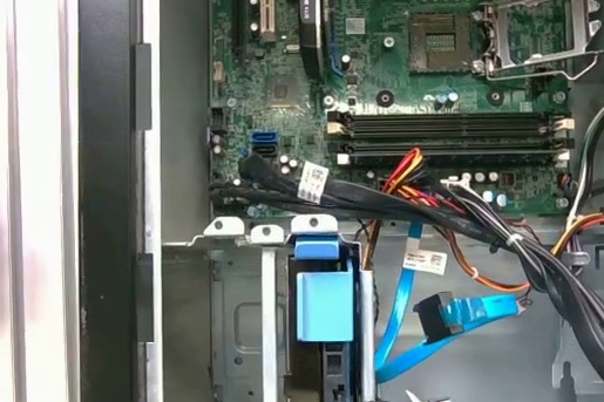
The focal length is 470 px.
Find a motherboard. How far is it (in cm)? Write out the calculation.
Pixel: (347, 62)
Opposite edges: (211, 86), (568, 86)
Apparent size = 568 - 211 = 357 px
True size ≈ 24.3 cm
Distance = focal length × true size / apparent size = 470 × 24.3 / 357 = 32.0 cm
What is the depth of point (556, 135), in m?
0.306
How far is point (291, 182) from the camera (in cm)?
24.9
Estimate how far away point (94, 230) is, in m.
0.161
